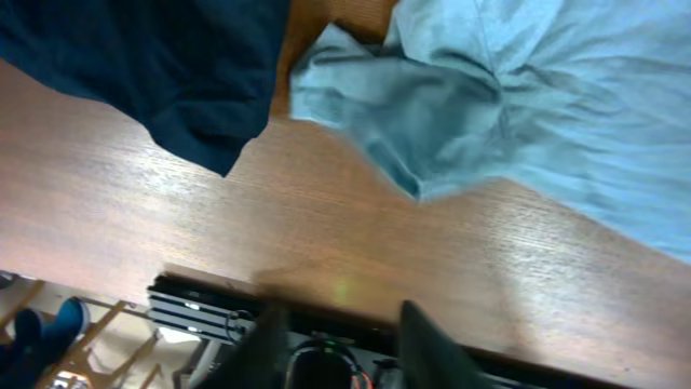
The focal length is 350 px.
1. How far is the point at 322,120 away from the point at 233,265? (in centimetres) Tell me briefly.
As the crow flies, the point at 322,120 to the point at 233,265 is 18.6 cm.
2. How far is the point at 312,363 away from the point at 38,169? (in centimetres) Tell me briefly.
As the crow flies, the point at 312,363 to the point at 38,169 is 31.9 cm.
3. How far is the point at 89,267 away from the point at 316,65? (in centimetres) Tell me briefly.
As the crow flies, the point at 89,267 to the point at 316,65 is 35.6 cm.
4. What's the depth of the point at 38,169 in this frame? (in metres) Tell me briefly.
The point at 38,169 has a depth from the camera of 0.330 m.
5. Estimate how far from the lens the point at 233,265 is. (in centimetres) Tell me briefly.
The range from the camera to the point at 233,265 is 35.7 cm.
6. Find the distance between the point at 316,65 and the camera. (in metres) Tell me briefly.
From the lens, the point at 316,65 is about 0.243 m away.
